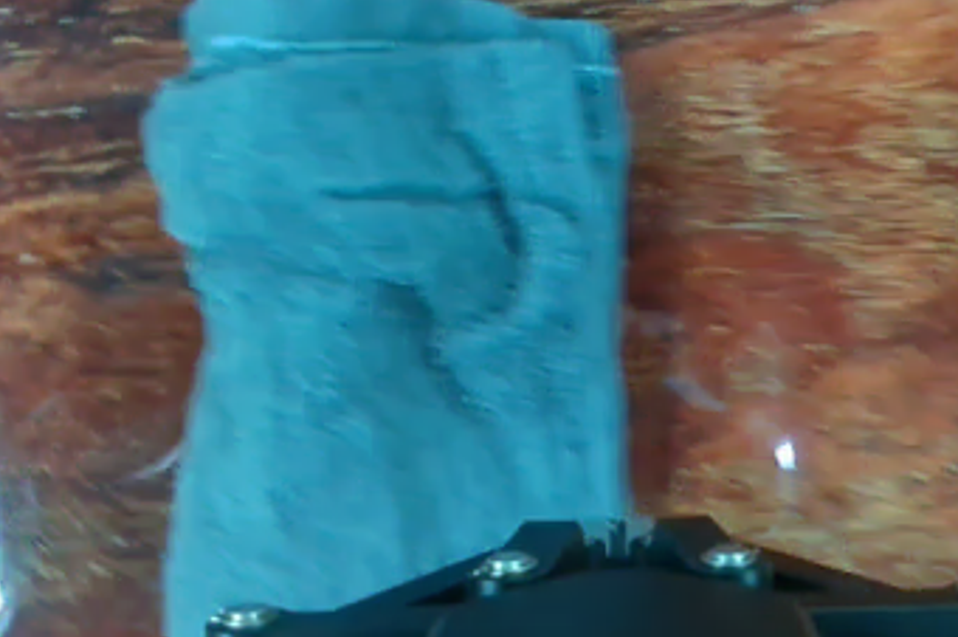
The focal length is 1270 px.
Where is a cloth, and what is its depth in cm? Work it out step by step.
Location: (387, 125)
Endpoints: (199, 295), (618, 277)
Apparent size = √((618 − 199)² + (295 − 277)²) = 419 px
Real size ≈ 10.6 cm
Distance from the camera = focal length × real size ÷ apparent size = 1270 × 10.6 ÷ 419 = 32.1 cm
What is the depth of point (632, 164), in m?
0.36
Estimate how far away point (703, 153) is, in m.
0.36
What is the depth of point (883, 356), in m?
0.36
